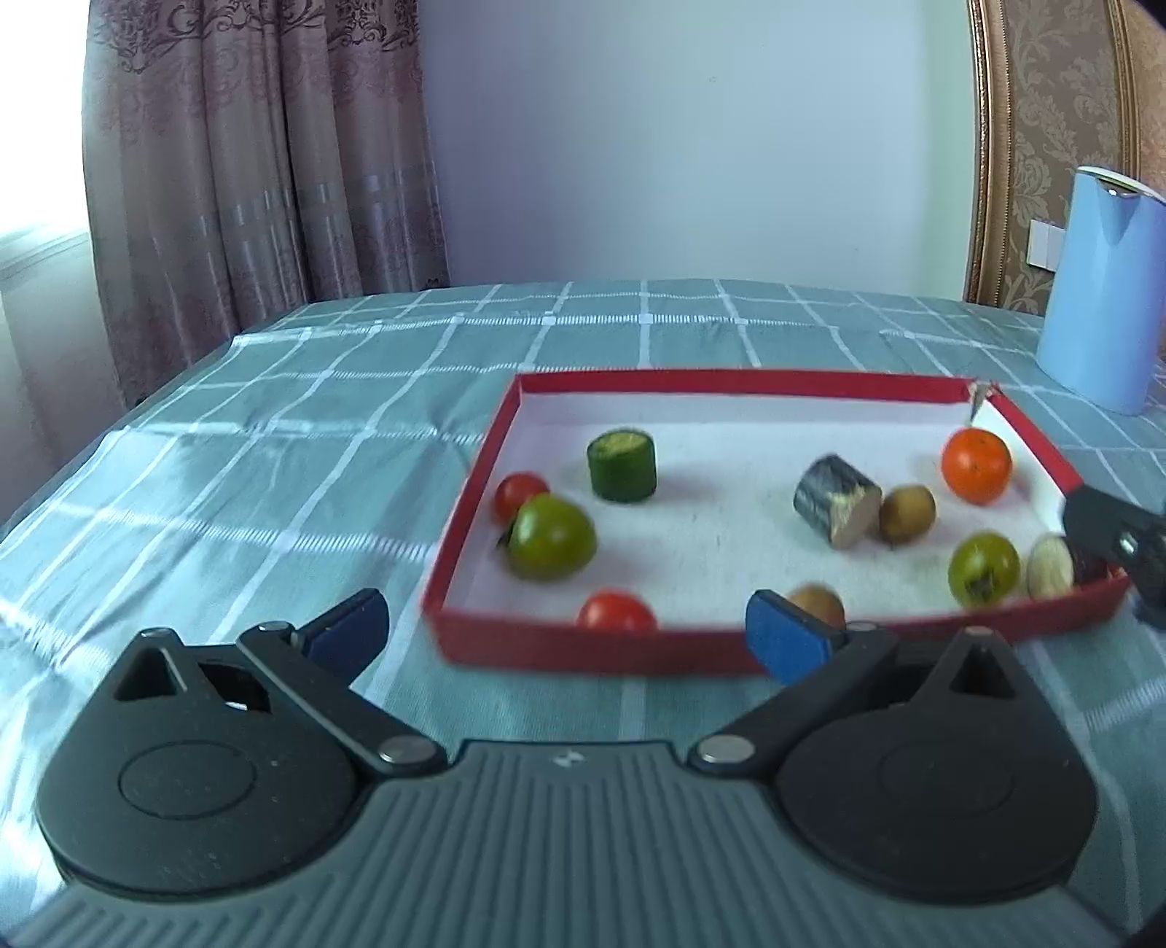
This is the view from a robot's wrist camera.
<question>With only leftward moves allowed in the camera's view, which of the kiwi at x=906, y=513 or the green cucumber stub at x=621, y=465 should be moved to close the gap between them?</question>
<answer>The kiwi.</answer>
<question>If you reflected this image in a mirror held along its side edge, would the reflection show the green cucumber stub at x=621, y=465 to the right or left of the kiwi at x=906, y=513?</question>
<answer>Right.</answer>
